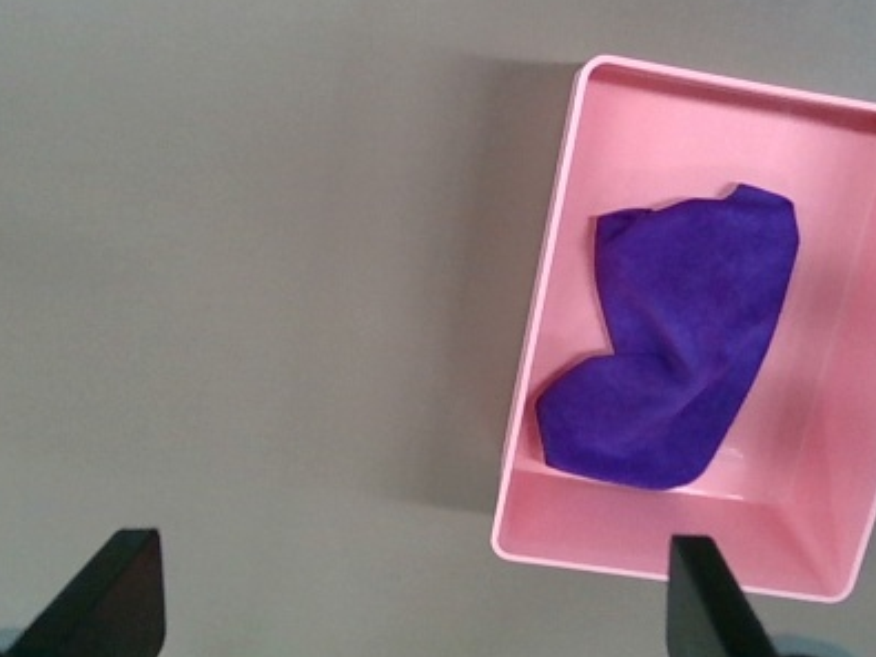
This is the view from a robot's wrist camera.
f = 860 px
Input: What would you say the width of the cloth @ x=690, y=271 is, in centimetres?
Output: The cloth @ x=690, y=271 is roughly 11.6 centimeters across.
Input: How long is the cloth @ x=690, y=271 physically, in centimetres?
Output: In real life, the cloth @ x=690, y=271 is about 21.7 centimeters long.
